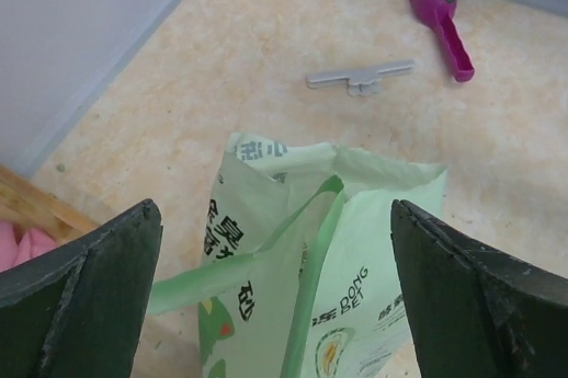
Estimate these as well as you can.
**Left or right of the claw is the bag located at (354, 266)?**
Right

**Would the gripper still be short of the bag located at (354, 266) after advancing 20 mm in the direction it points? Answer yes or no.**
Yes

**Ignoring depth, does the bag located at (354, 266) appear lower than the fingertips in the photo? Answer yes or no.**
Yes

